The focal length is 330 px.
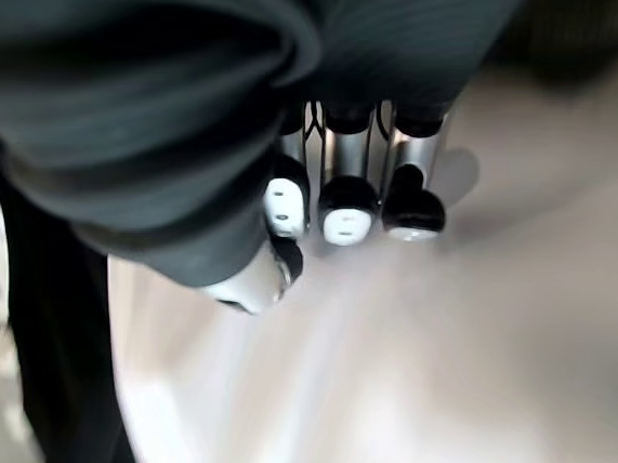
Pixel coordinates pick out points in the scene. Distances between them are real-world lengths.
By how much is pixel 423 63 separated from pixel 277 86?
3.5 centimetres

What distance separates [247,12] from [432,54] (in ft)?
0.150

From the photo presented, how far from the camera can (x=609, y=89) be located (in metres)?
0.183

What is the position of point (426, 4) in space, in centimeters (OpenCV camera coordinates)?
(2.2, -4.2, 6.4)

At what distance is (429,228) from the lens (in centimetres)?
12.7

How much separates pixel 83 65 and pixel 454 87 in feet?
0.272

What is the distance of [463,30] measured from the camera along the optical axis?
71mm

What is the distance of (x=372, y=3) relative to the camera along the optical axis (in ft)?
0.205

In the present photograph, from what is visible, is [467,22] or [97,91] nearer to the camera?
[97,91]

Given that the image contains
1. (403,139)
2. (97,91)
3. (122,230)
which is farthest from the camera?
(403,139)

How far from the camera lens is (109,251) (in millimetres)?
71

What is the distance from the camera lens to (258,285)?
0.117 metres

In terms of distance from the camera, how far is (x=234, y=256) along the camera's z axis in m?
0.084

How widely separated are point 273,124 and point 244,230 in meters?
0.026

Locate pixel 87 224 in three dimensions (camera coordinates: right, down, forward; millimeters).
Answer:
(-45, -1, 64)

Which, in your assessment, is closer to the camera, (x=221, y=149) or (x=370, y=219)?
(x=221, y=149)

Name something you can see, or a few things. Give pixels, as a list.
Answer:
- white duvet (441,383)

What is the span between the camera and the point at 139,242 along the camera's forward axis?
2.71 inches
